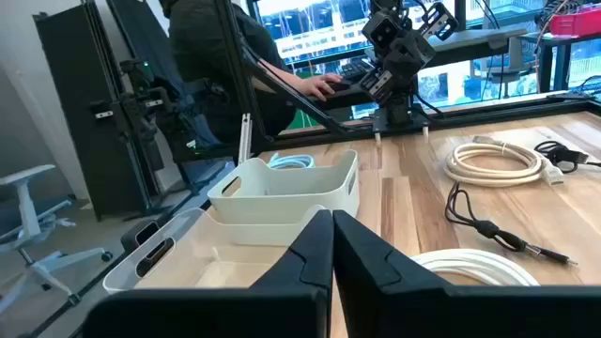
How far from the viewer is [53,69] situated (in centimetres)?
258.3

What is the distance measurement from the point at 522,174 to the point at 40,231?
7.310ft

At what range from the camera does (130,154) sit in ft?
8.92

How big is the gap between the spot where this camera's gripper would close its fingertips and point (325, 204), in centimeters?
24.5

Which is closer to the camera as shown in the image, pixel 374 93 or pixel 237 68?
pixel 374 93

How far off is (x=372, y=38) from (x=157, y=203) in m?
3.05

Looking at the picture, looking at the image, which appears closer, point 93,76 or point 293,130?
point 293,130

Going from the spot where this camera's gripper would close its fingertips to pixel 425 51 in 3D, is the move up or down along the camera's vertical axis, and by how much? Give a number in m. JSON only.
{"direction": "up", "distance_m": 0.214}

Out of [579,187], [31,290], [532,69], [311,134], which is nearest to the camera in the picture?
[579,187]

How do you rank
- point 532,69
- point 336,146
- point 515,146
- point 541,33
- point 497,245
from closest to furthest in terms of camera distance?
point 497,245 → point 515,146 → point 336,146 → point 541,33 → point 532,69

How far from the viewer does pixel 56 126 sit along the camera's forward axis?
118.72 inches

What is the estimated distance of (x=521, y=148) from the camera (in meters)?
0.48

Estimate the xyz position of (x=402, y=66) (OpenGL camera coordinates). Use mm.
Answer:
(159, 171, -504)

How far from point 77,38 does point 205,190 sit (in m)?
1.67

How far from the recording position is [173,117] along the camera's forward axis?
853mm

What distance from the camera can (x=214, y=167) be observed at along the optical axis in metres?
3.59

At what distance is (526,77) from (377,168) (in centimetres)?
266.9

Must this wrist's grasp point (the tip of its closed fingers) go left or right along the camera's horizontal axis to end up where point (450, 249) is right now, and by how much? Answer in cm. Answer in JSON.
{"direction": "right", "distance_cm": 13.9}

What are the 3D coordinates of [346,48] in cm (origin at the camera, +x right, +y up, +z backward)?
(44.3, 134.5, -338.1)

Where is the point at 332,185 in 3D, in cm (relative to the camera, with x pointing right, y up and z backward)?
(4.2, -2.6, -48.6)

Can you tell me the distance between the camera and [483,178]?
43.7 cm

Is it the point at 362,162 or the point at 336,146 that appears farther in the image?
the point at 336,146

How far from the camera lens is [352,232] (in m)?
0.08

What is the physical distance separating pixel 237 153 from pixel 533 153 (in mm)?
665

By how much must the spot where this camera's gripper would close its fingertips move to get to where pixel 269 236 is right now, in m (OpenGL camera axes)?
(-0.058, -0.069, -0.290)

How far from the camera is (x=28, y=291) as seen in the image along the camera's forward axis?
194.9 cm

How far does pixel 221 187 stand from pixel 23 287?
2.27m
